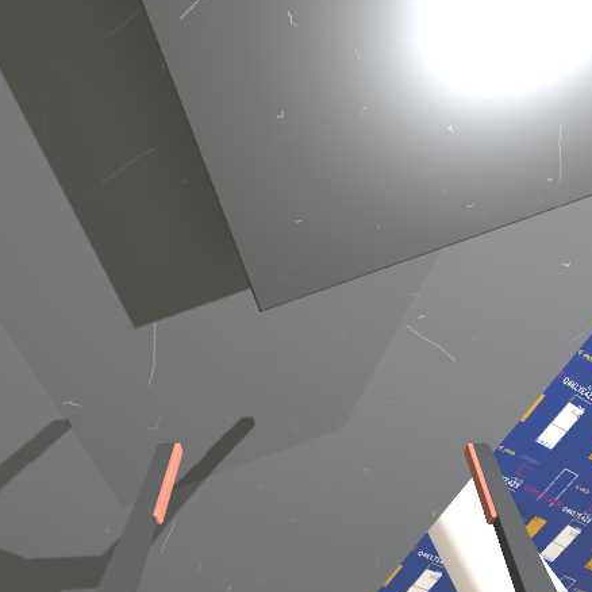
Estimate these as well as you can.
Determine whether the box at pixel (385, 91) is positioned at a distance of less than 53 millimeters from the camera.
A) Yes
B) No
B) No
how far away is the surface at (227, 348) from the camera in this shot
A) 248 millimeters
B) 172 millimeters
A) 248 millimeters
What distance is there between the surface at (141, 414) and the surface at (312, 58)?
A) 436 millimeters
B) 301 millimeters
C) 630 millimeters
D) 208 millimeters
D) 208 millimeters
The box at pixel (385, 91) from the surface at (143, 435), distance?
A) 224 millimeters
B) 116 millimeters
A) 224 millimeters
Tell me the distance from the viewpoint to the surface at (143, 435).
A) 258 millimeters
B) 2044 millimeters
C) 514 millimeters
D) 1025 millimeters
A) 258 millimeters
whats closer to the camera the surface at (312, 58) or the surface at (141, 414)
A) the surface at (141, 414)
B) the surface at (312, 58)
B) the surface at (312, 58)
